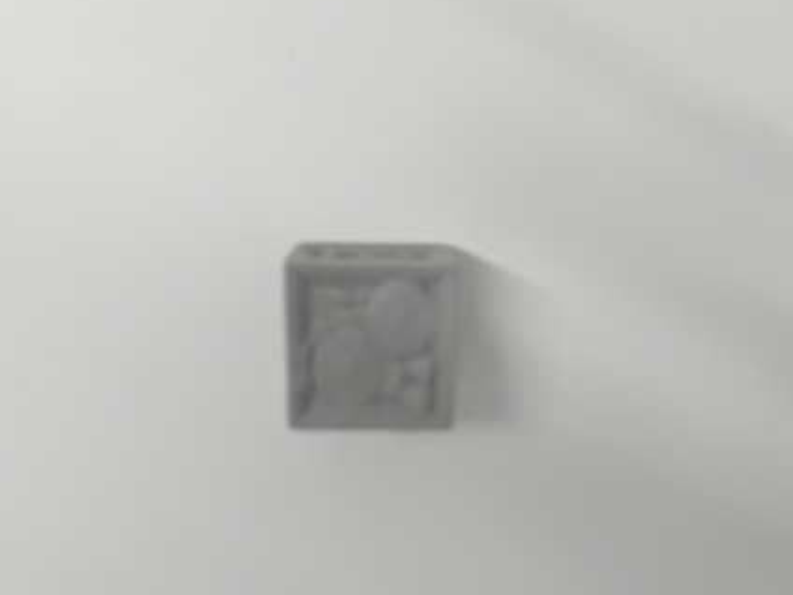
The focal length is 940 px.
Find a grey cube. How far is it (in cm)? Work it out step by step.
Location: (371, 307)
Edges: (288, 335), (455, 335)
Apparent size = 455 − 288 = 167 px
Actual size ≈ 5.2 cm
Distance from the camera = focal length × actual size / apparent size = 940 × 5.2 / 167 = 29.3 cm
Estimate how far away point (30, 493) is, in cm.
36.0
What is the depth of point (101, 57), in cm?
31.8
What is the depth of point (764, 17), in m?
0.315
